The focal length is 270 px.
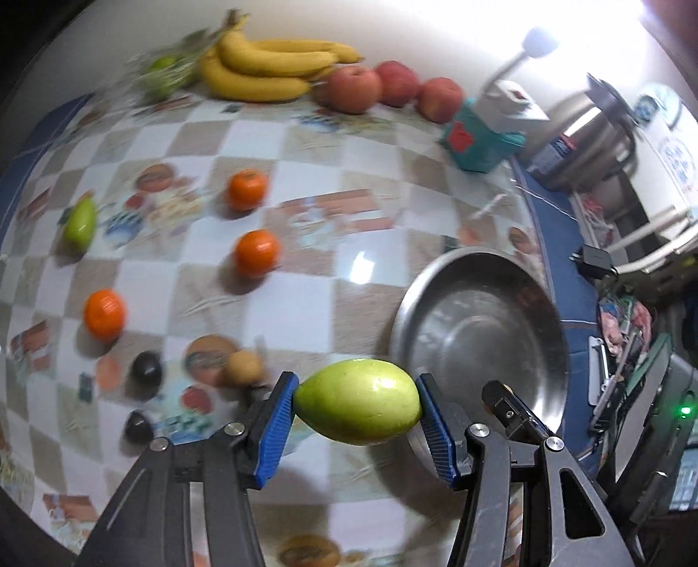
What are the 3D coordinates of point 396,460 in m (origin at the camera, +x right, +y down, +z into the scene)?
(0.035, 0.126, 0.193)

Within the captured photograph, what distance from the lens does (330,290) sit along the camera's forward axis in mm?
216

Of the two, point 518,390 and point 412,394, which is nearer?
point 412,394

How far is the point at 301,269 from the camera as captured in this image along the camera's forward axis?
8.44 inches

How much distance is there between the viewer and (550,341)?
25.1cm

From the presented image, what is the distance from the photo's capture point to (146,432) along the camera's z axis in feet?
0.435

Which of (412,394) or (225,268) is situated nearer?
(412,394)

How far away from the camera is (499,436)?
0.071 meters

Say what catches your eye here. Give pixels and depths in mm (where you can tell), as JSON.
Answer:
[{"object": "green mango", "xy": [358, 405], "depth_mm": 95}, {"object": "teal box", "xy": [480, 139], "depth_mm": 257}, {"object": "steel bowl", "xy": [536, 305], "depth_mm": 255}, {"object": "metal kettle", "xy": [589, 144]}, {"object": "brown fruit", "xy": [244, 367], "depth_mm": 163}]

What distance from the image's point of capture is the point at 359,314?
0.218m

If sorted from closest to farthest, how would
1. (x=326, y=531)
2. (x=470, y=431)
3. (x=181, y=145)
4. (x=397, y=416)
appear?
(x=470, y=431), (x=397, y=416), (x=326, y=531), (x=181, y=145)

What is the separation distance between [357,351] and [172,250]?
0.180m

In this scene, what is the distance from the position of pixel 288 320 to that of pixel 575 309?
1.355ft

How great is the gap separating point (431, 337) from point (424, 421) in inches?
5.33

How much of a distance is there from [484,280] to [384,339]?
0.128 meters

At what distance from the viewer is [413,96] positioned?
0.294m

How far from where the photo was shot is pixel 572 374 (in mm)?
277

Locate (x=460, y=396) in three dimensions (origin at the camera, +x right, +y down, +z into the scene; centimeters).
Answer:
(9.9, 8.2, 22.3)
